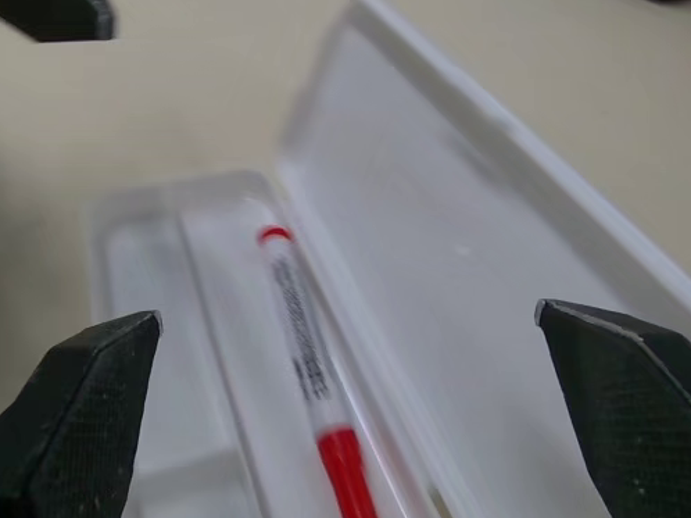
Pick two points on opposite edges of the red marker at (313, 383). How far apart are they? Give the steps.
True size ~ 1.3 cm
Edge pixels: (301, 388), (335, 376)
Apparent size = sqrt((335 - 301)**2 + (388 - 376)**2) = 36 px
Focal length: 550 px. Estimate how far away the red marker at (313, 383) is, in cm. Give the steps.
Distance from the camera = focal length * true size / apparent size = 550 * 1.3 / 36 = 19.9 cm
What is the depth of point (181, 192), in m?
0.266
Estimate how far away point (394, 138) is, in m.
0.193
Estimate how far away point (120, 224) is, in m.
0.249
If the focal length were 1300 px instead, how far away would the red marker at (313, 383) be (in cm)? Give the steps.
Distance from the camera = focal length * true size / apparent size = 1300 * 1.3 / 36 = 46.9 cm
